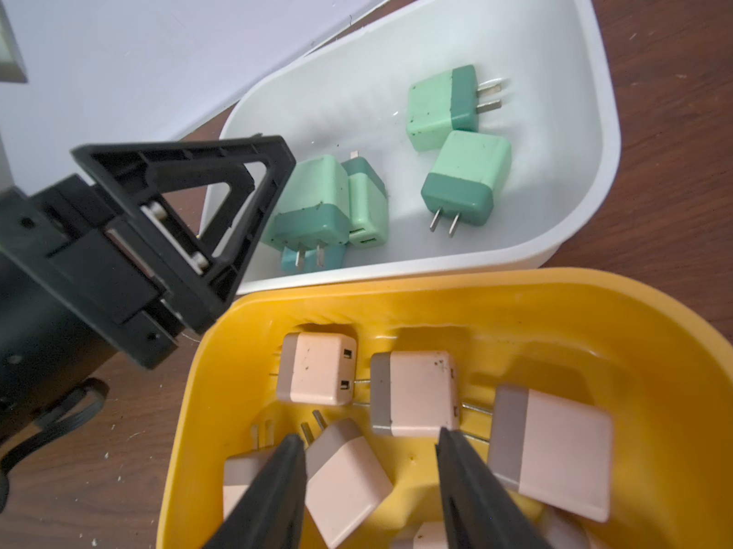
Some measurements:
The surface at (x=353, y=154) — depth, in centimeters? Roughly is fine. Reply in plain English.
Seen from the camera, the surface at (x=353, y=154) lies at a depth of 27 cm.
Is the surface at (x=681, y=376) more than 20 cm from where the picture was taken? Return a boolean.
false
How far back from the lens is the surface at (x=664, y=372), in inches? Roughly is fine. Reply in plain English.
Seen from the camera, the surface at (x=664, y=372) lies at a depth of 5 in.
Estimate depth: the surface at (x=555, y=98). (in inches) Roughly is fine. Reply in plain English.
Seen from the camera, the surface at (x=555, y=98) lies at a depth of 7 in.
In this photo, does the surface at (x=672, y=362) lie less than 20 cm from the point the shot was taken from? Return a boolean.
true
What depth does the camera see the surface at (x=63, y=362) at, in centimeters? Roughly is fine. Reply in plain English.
The range from the camera to the surface at (x=63, y=362) is 12 cm.
